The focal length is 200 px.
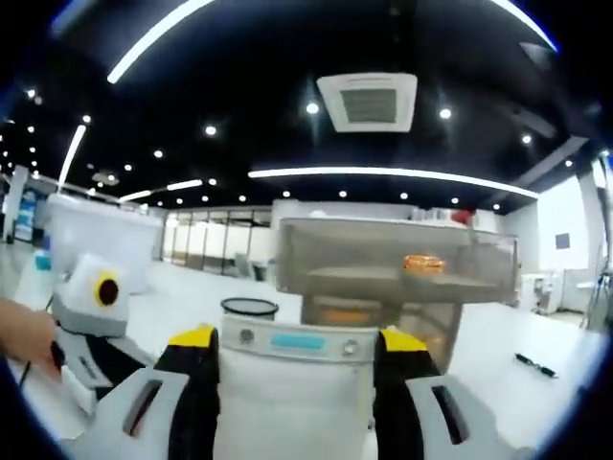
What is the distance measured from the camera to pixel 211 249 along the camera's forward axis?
563.4 centimetres

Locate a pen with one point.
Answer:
(536, 366)

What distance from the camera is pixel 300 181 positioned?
446.0cm

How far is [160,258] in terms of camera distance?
5.501 m

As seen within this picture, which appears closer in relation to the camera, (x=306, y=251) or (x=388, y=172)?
(x=306, y=251)

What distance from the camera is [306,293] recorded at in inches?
5.90

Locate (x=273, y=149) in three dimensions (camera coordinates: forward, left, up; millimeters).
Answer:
(3183, 455, 1488)

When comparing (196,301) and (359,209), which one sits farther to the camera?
(359,209)

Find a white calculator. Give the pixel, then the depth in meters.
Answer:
(297,383), 0.087 meters

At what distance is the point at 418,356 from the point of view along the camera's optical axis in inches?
2.84

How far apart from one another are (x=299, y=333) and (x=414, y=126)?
9.921 ft

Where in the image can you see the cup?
(249, 308)

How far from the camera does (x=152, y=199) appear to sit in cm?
528.0

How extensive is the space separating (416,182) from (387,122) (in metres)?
2.513

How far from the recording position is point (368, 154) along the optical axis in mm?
3082

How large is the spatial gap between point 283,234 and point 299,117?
2.714 m

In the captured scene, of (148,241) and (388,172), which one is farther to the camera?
(388,172)

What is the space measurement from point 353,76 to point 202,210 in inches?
224.07

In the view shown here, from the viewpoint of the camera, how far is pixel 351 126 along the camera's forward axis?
84.10 inches

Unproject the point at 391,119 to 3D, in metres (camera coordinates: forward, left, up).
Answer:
(1.842, -1.021, 1.328)
